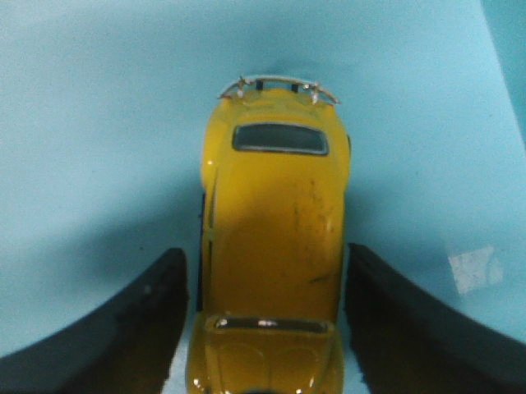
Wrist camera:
From fingertips to the small glossy yellow toy beetle seen at (276, 152), what's the distance?
A) 0.04 m
B) 0.07 m
C) 0.02 m
A) 0.04 m
